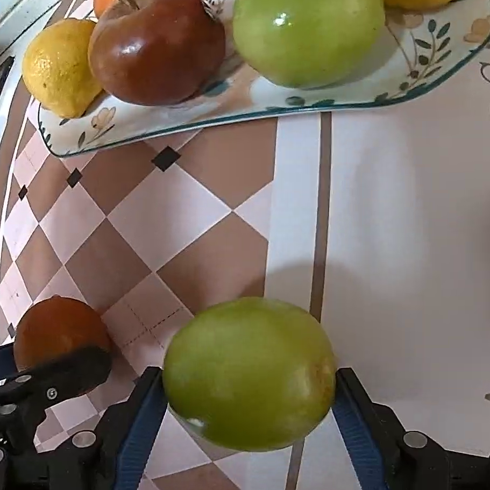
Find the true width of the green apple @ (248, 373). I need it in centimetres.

5.4

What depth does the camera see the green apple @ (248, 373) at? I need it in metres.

0.088

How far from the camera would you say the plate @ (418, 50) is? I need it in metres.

0.097

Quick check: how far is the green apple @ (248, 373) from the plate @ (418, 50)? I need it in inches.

5.5

